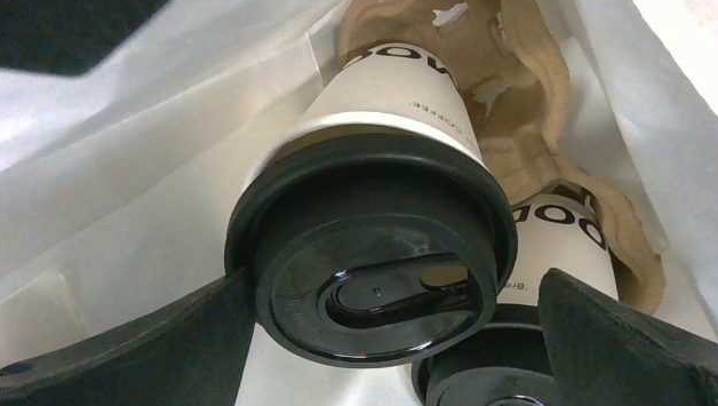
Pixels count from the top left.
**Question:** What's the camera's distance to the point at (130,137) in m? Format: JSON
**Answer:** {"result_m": 0.257}

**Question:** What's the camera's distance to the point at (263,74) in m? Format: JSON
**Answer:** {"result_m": 0.274}

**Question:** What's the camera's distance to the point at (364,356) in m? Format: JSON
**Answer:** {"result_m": 0.152}

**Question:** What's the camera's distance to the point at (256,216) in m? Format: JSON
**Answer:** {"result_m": 0.136}

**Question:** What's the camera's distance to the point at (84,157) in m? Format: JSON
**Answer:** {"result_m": 0.252}

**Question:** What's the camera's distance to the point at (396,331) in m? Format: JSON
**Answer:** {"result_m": 0.144}

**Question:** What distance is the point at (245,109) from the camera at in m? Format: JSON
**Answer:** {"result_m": 0.272}

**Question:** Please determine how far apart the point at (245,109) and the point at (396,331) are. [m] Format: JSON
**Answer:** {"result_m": 0.171}

